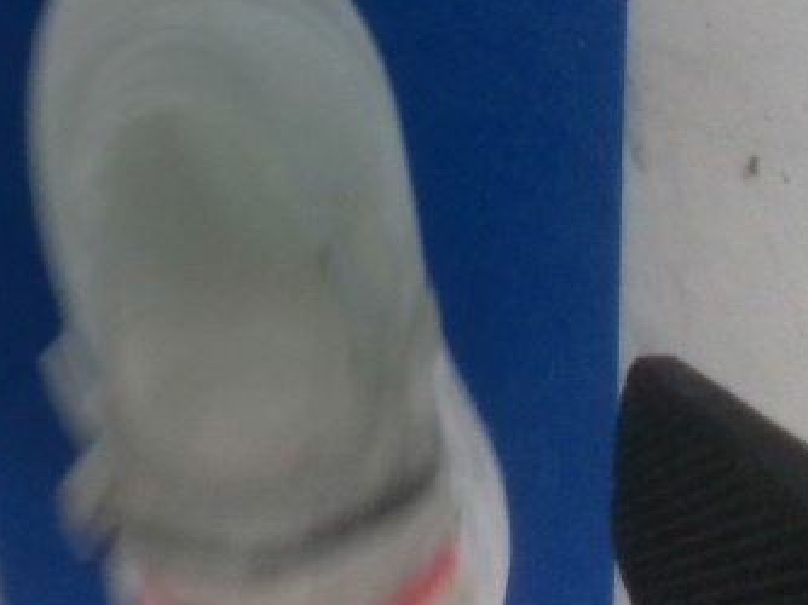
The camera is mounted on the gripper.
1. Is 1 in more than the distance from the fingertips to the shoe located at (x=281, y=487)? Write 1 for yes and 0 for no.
0
